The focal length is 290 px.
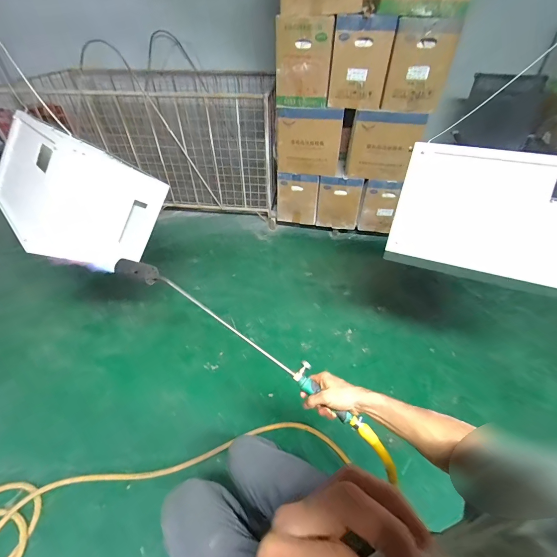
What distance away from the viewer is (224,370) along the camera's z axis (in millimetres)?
1324

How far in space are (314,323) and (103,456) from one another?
107.8cm

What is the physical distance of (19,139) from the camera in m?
0.91

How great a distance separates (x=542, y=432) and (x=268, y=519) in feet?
4.70

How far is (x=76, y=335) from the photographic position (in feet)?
4.91

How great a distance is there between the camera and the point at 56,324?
152.9cm

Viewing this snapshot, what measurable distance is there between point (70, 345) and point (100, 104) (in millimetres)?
1556

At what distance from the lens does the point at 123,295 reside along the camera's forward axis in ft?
5.22

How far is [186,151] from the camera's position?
6.529 feet

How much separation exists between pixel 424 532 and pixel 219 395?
1.21m

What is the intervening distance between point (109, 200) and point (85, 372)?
0.97m

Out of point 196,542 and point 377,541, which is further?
point 196,542

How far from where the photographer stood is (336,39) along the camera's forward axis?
1.43 meters

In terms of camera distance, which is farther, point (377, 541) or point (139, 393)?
point (139, 393)

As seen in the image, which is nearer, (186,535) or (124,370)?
(186,535)

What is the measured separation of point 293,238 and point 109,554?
6.026 ft

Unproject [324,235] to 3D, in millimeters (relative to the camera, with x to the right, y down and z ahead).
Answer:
(343, -317, 2120)

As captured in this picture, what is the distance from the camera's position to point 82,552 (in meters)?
0.88

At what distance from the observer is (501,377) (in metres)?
1.33

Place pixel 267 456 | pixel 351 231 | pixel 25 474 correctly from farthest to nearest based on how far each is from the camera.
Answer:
pixel 351 231 > pixel 25 474 > pixel 267 456

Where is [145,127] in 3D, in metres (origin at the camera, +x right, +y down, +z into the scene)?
(-0.891, -1.018, 1.935)

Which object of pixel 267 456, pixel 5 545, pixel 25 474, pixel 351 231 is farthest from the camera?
pixel 351 231

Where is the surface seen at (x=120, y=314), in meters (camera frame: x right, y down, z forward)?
(-0.840, 0.189, 1.530)
